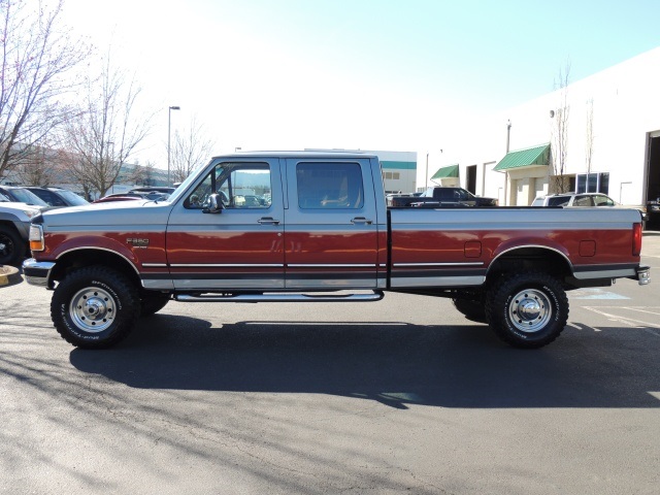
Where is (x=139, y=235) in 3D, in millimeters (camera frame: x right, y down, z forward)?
(-2071, -129, 6199)

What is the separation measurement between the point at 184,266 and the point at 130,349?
113 cm

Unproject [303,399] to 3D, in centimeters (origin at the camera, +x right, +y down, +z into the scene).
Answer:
(-22, 129, 484)

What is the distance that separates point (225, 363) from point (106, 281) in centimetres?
165

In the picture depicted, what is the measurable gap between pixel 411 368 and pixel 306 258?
5.39 feet

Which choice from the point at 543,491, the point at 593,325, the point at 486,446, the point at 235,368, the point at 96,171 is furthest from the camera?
the point at 96,171

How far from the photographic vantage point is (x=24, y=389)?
495 cm

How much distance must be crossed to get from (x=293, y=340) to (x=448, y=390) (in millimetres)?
2257

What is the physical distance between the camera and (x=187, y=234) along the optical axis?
6.21 meters

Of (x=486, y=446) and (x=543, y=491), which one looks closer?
(x=543, y=491)

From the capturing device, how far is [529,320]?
660 cm

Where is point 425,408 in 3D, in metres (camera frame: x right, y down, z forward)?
(0.78, 1.32, 4.66)

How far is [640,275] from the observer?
668 centimetres

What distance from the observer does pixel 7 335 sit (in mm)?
6695

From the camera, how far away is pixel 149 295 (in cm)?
676

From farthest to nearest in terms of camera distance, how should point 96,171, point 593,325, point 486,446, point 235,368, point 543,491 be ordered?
1. point 96,171
2. point 593,325
3. point 235,368
4. point 486,446
5. point 543,491

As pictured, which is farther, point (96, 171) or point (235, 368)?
point (96, 171)

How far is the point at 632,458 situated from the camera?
12.6ft

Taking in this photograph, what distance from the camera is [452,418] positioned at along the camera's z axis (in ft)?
14.7

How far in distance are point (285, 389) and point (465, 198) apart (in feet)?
69.0

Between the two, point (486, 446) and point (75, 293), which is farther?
point (75, 293)

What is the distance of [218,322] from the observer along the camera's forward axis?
773cm

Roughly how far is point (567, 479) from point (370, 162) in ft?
13.1
